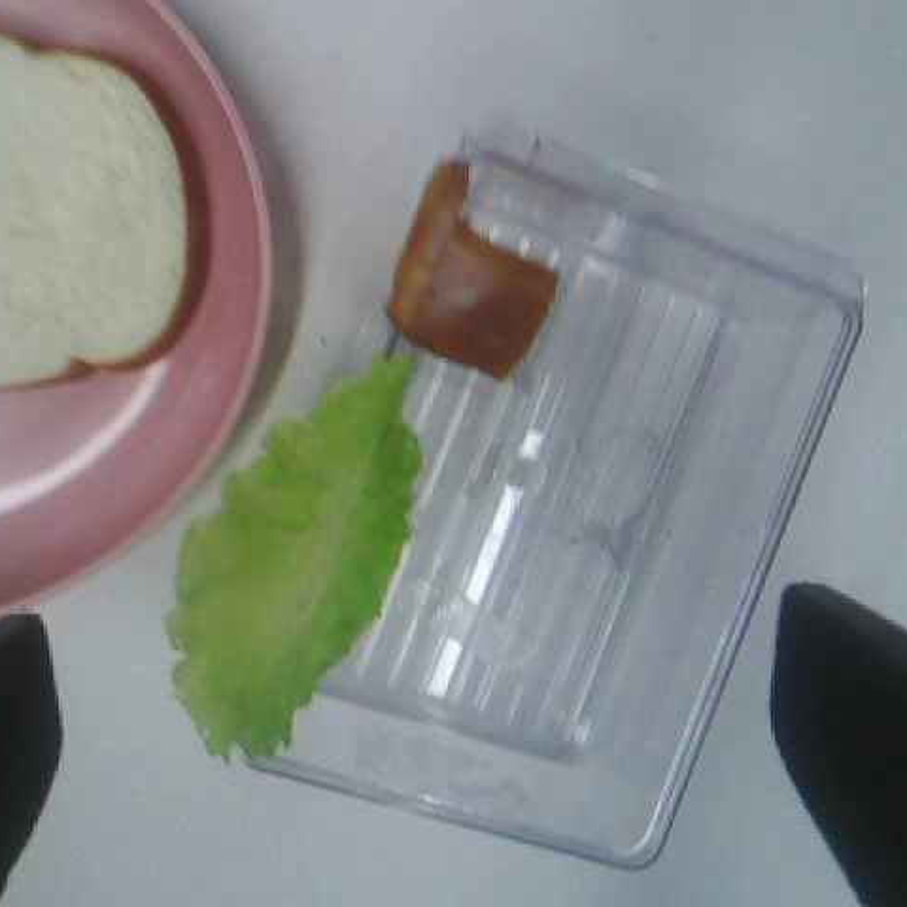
To spot the lettuce leaf near the end of an edge-to-edge sweep of the photo, should the sweep begin at the left or right edge? right
Suppose the lens faces south horizontally: is the lettuce leaf more to the west or east of the image centre? east
